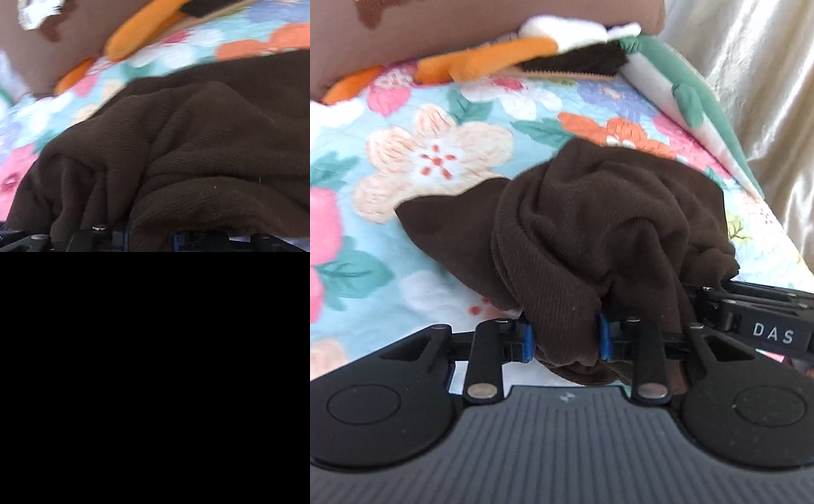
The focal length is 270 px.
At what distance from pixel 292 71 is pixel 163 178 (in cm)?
10.1

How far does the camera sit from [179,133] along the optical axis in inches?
4.79

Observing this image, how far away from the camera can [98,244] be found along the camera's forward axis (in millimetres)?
87

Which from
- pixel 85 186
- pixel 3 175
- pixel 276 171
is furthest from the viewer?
pixel 3 175

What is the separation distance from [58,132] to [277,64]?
342mm

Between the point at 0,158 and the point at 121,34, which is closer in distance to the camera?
the point at 121,34

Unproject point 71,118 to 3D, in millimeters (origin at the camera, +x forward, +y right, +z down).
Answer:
(416, -129, -13)

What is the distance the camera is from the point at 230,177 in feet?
0.35

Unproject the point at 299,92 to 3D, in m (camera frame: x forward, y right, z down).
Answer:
(0.142, 0.082, -0.021)

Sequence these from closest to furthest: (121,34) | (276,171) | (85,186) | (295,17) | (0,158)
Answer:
1. (276,171)
2. (85,186)
3. (295,17)
4. (121,34)
5. (0,158)

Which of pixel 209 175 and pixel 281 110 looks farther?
pixel 281 110

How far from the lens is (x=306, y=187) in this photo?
0.348 ft

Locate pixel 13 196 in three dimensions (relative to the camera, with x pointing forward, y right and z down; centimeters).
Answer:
(35.3, -20.6, 9.8)

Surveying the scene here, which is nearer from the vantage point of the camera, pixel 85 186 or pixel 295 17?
pixel 85 186

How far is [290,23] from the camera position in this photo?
11.81 inches

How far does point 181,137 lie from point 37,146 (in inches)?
13.89

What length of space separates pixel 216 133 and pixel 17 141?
44.2cm

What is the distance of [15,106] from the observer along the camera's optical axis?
1.913ft

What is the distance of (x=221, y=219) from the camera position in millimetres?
92

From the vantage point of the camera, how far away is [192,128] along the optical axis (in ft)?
0.40

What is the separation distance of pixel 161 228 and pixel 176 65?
0.29 metres

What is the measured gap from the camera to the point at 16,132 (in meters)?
0.48

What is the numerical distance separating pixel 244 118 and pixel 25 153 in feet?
1.29
